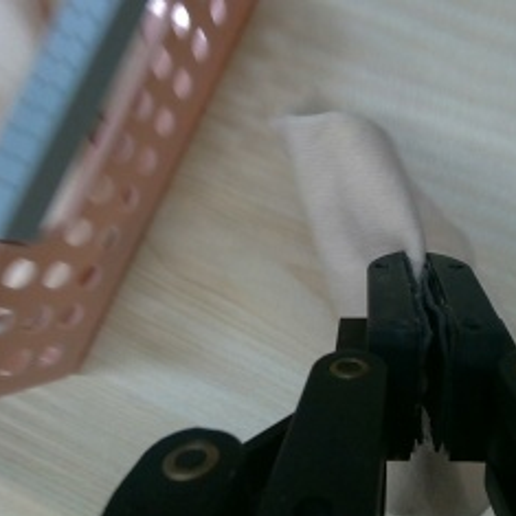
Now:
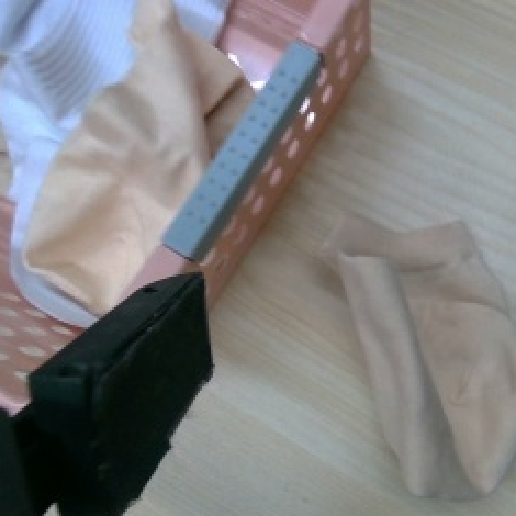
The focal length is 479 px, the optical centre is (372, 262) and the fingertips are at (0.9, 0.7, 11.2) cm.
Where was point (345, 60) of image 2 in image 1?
out of view
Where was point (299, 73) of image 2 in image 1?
out of view
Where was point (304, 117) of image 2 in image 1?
[188, 38]
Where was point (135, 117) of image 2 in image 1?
out of view
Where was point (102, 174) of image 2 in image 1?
out of view
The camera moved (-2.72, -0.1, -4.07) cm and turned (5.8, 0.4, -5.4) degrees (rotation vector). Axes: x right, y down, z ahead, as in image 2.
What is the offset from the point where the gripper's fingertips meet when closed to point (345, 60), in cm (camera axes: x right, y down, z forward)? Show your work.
Match in image 1: out of view, so can't triangulate
Depth by eye ≈ 21.8 cm
Right of the camera = (x - centre x) × depth / focal length = (345 - 372) × 21.8 / 479 = -1.2 cm
Down from the camera = (y - centre y) × depth / focal length = (60 - 262) × 21.8 / 479 = -9.2 cm
Offset = (right, down, depth) - fingertips = (-1.2, -9.2, 21.8) - (0.9, 0.7, 11.2) = (-2.1, -9.9, 10.6) cm
Between the fingers? no
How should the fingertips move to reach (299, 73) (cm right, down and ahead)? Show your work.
Match in image 1: out of view, so can't triangulate
Depth by eye ≈ 15.3 cm
Right of the camera = (x - centre x) × depth / focal length = (299 - 372) × 15.3 / 479 = -2.3 cm
Down from the camera = (y - centre y) × depth / focal length = (73 - 262) × 15.3 / 479 = -6.0 cm
Offset = (right, down, depth) - fingertips = (-2.3, -6.0, 15.3) - (0.9, 0.7, 11.2) = (-3.2, -6.7, 4.1) cm
Between the fingers? no
